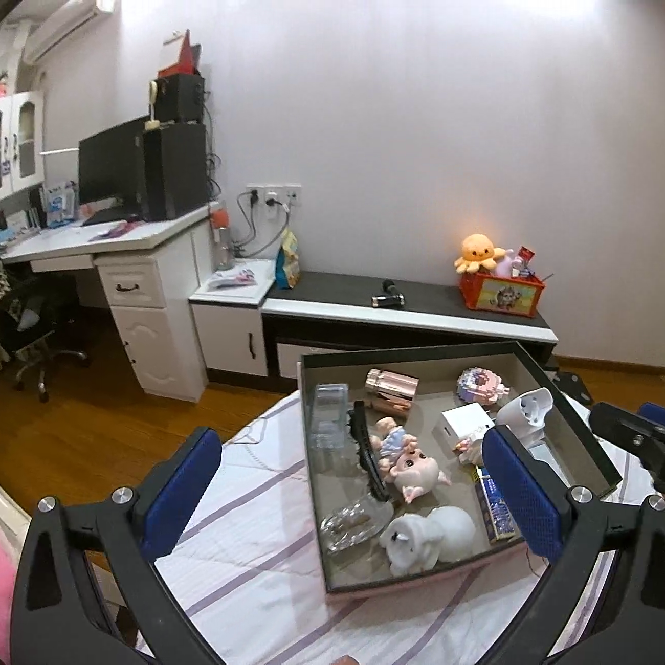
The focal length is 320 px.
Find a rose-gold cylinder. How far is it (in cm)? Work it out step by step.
Position in the image: (395, 391)
Endpoints: (365, 387), (412, 399)
Apparent size = sqrt((412 - 365)**2 + (399 - 387)**2) = 49 px
True size ~ 5.0 cm
Depth = focal length * true size / apparent size = 320 * 5.0 / 49 = 32.7 cm
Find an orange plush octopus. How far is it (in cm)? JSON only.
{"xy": [480, 252], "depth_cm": 112.1}
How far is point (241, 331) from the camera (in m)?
1.159
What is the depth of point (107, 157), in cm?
95.1
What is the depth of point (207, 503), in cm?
23.0
